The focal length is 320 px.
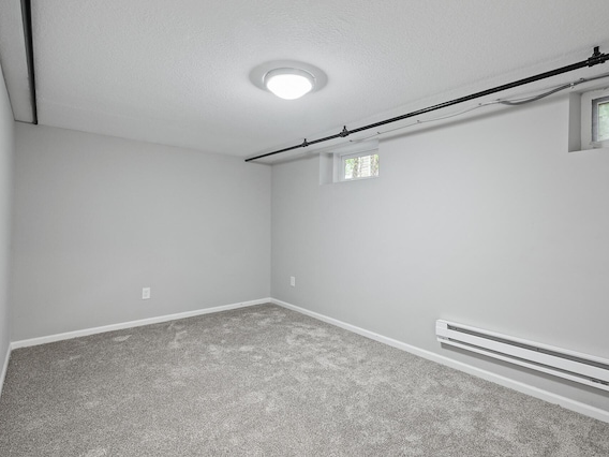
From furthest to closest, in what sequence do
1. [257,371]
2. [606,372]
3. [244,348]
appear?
[244,348], [257,371], [606,372]

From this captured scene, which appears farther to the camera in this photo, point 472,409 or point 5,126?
point 5,126

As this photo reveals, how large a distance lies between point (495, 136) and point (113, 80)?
113 inches

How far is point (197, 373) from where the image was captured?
2705 millimetres

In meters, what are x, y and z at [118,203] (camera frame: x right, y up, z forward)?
(-2.15, 0.29, 3.87)

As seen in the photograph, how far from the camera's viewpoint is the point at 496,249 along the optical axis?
2518 mm

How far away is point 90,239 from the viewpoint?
370 centimetres

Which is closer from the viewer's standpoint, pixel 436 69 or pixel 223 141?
pixel 436 69

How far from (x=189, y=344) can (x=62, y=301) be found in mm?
1450

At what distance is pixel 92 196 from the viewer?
370 centimetres

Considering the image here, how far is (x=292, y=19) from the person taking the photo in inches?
60.2

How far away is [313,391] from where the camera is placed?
2401mm

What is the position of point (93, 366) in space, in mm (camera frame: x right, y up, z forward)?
(-1794, -1179, 2856)

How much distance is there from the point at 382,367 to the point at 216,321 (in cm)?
224

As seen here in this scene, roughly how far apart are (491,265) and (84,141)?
425 centimetres

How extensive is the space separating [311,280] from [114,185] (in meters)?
2.64

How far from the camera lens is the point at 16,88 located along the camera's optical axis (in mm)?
2464

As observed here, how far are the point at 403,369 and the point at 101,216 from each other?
3.57 meters

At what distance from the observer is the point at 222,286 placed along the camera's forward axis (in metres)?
4.67

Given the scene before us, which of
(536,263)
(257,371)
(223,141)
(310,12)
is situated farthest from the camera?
(223,141)

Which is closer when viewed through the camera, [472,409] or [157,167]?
[472,409]

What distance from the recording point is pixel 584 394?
6.75ft

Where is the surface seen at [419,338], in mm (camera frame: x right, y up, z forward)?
(1106, -1050, 3038)
